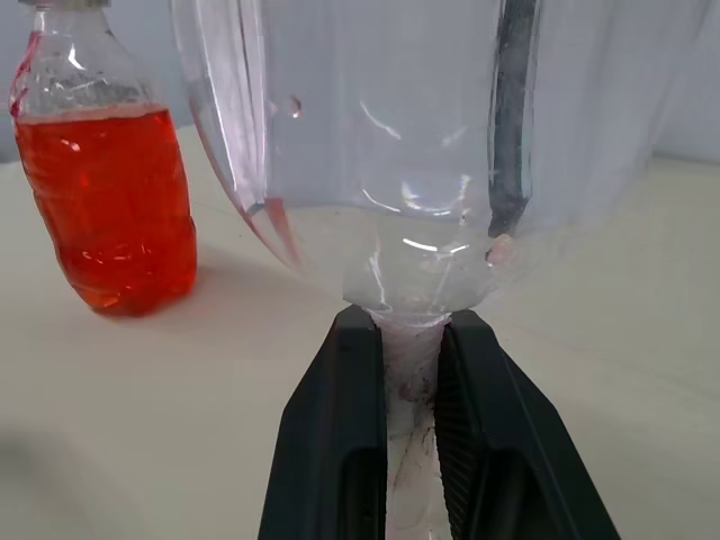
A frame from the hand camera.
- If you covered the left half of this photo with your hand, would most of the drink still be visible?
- No.
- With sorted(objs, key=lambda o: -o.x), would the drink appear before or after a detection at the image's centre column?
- After.
